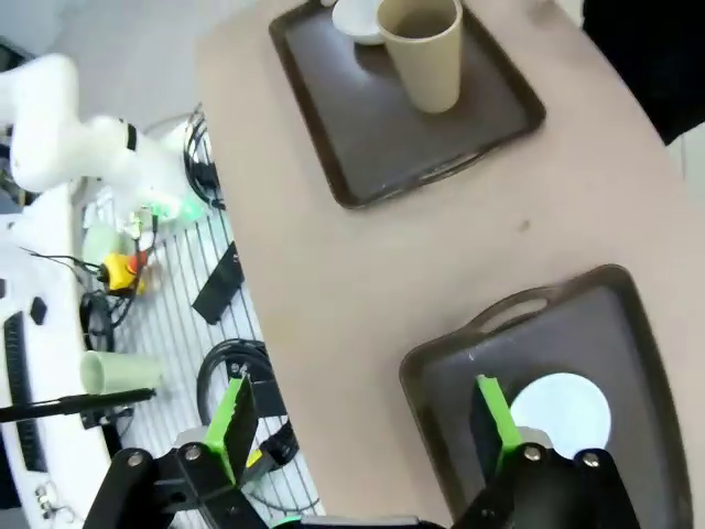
The distance between the lens and the point at <271, 321> is 51 cm.
The point at <52, 363> appears at a camera distance of 76 cm.
The range from the camera to the point at <491, 100> is 46 cm.
In camera coordinates, the point at <522, 305> has a depth of 42 cm.
